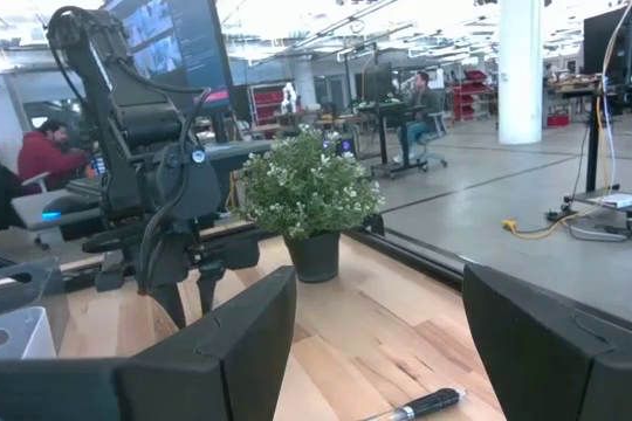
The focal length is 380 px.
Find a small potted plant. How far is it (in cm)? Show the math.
Position in the image: (311, 198)
Edge pixels: (275, 232), (355, 159)
Size in the image = √((355 − 275)² + (232 − 159)²) = 108 px
True size ≈ 14.8 cm
Depth = focal length × true size ÷ size in the image = 380 × 14.8 ÷ 108 = 52.1 cm
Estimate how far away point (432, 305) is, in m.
0.466
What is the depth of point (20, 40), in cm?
389.7
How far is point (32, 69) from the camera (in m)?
3.878
